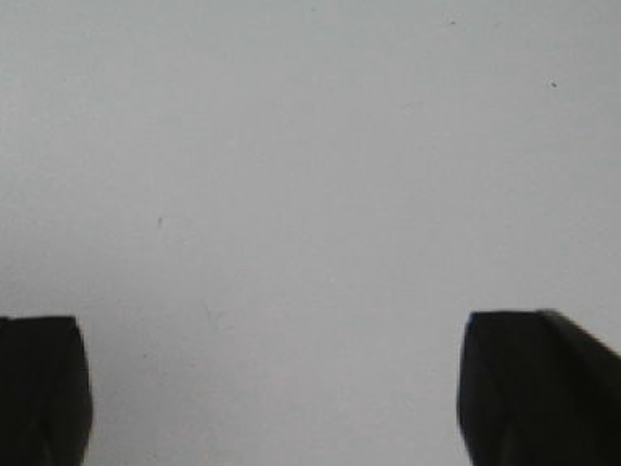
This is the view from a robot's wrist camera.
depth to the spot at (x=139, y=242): 434 millimetres
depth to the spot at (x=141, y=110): 467 millimetres
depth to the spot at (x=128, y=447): 393 millimetres
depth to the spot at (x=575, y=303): 475 millimetres
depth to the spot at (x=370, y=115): 499 millimetres
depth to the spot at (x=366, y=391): 429 millimetres
